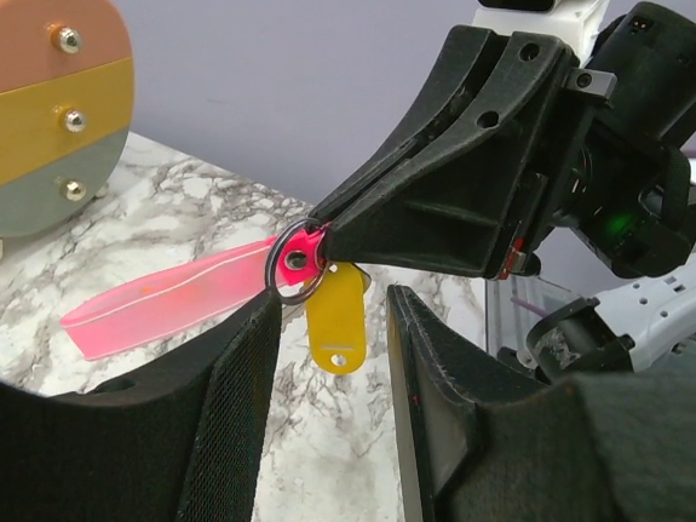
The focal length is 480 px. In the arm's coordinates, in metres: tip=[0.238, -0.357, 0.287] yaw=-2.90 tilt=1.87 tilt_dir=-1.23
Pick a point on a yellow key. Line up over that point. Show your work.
Yellow key: pixel (334, 309)
Going straight down, the gripper lands: below the picture
Gap right in the picture ~ 0.006 m
Gap up in the picture ~ 0.019 m
Picture right, in the arm's axes = (cos(yaw), sin(yaw)) = (cos(-2.90), sin(-2.90)) = (-0.971, -0.239)
Picture up, in the arm's axes = (-sin(yaw), cos(yaw)) = (0.239, -0.971)
Move = gap right * picture right + gap up * picture up = 0.006 * (-0.971, -0.239) + 0.019 * (0.239, -0.971) = (-0.001, -0.020) m
New position = tip + move = (0.238, -0.357) + (-0.001, -0.020) = (0.237, -0.377) m
Distance to move = sqrt((-0.001)**2 + (-0.020)**2) = 0.02002 m
Lined up to begin with (within 0.02 m)? 0.02002 >= 0.02, so no
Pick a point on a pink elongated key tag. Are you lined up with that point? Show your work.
Pink elongated key tag: pixel (160, 304)
Going straight down, the gripper lands: below the picture
Gap right in the picture ~ -0.054 m
Gap up in the picture ~ 0.004 m
Picture right, in the arm's axes = (cos(yaw), sin(yaw)) = (cos(-2.90), sin(-2.90)) = (-0.971, -0.239)
Picture up, in the arm's axes = (-sin(yaw), cos(yaw)) = (0.239, -0.971)
Move = gap right * picture right + gap up * picture up = -0.054 * (-0.971, -0.239) + 0.004 * (0.239, -0.971) = (0.053, 0.009) m
New position = tip + move = (0.238, -0.357) + (0.053, 0.009) = (0.291, -0.348) m
Distance to move = sqrt(0.053**2 + 0.009**2) = 0.054 m
Lined up (within 0.02 m)? 0.054 >= 0.02, so no
